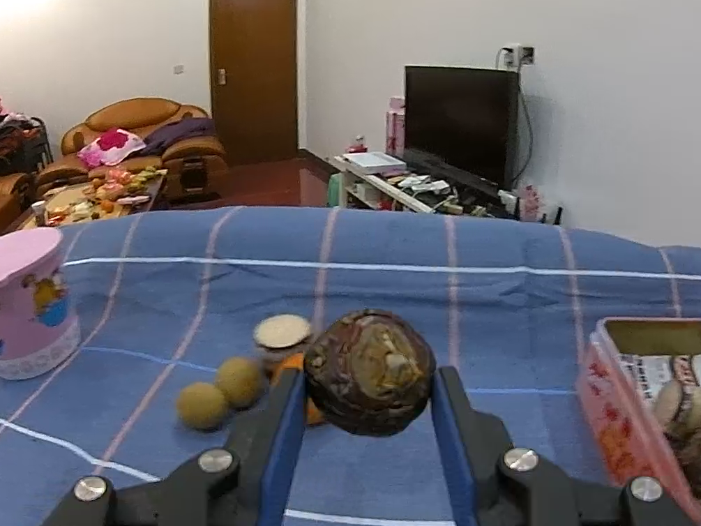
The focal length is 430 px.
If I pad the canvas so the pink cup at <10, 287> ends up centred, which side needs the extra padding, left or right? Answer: left
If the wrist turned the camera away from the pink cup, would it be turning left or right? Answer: right
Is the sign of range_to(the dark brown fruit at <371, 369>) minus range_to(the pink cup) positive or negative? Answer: negative
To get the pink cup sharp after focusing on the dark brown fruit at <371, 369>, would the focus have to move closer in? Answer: no
